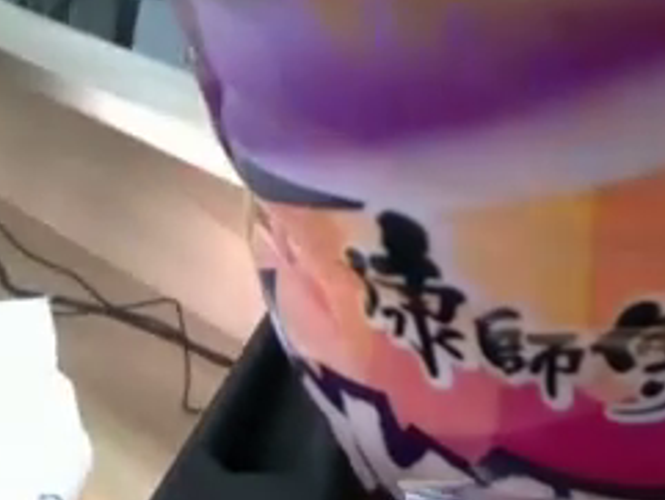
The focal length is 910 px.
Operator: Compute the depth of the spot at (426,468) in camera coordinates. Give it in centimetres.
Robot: 7.7 cm from the camera.
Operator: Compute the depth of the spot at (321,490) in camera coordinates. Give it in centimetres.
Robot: 8.3 cm from the camera.
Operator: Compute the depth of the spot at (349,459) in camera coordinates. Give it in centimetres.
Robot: 8.7 cm from the camera.
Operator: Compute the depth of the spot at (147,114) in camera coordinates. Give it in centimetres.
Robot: 60.4 cm from the camera.
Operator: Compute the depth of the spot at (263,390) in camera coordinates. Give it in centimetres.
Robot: 9.6 cm from the camera.
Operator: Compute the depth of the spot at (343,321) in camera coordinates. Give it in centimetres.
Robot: 7.0 cm from the camera.
